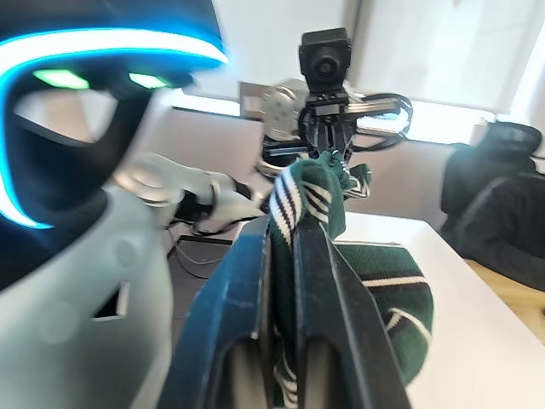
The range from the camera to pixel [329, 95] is 264 mm.
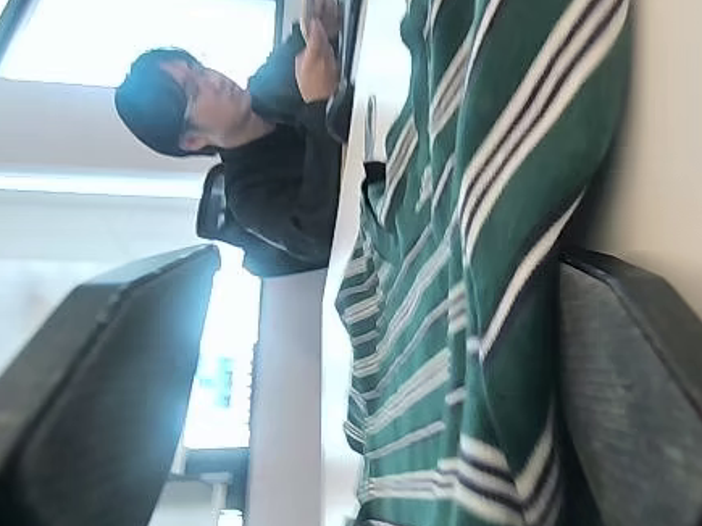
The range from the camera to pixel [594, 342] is 70 mm.
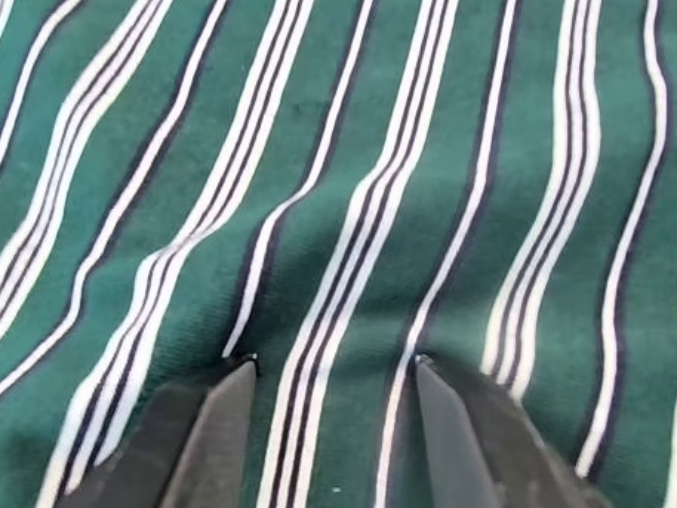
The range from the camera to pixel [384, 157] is 114 mm.
